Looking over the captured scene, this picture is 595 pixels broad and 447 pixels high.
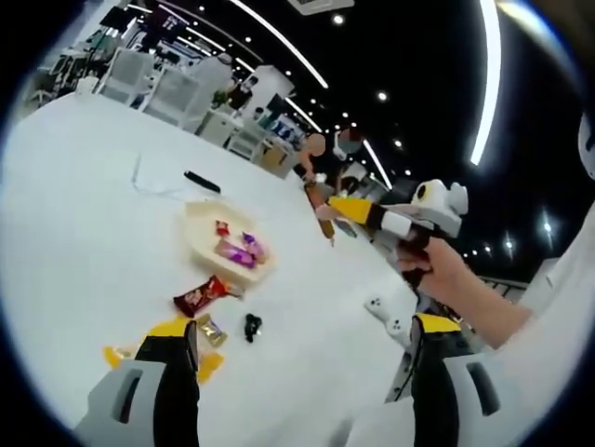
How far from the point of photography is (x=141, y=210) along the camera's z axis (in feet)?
0.857

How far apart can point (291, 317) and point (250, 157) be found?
9.853ft

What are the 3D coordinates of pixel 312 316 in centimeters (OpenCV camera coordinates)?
(2.5, 18.3, 38.3)

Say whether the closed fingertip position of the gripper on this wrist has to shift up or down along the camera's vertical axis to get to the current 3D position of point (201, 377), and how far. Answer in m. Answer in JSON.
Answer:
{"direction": "down", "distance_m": 0.111}

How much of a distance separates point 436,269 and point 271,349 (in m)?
0.254

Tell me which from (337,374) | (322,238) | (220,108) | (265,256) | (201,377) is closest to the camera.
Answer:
(201,377)

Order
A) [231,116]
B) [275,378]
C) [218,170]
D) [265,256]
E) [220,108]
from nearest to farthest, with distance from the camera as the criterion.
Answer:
[275,378], [265,256], [218,170], [220,108], [231,116]

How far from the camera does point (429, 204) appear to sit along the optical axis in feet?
0.710

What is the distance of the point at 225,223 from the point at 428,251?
378 millimetres

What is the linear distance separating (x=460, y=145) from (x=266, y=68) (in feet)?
16.952

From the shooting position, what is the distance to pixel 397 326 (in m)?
0.547

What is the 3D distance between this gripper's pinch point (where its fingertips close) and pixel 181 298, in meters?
0.172

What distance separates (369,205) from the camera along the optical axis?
21.1cm

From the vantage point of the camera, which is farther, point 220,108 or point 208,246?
point 220,108

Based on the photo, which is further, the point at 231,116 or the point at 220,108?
the point at 231,116

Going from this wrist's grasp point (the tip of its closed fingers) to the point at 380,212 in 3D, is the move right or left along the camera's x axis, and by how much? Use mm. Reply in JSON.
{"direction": "right", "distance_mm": 92}

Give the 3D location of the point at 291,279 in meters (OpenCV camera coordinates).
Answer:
(-0.022, 0.118, 0.442)

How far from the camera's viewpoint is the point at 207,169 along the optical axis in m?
0.589

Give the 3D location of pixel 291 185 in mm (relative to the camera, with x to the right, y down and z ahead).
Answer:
(-68, -298, 1368)

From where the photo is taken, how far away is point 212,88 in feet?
4.527

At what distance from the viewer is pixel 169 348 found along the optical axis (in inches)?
2.45

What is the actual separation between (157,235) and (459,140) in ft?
13.579

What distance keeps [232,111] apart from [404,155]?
4.281m

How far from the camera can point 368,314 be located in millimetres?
565

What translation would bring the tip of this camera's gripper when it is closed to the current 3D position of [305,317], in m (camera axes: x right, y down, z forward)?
(0.011, 0.125, 0.240)

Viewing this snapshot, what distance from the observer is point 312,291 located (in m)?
0.463

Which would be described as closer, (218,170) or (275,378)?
(275,378)
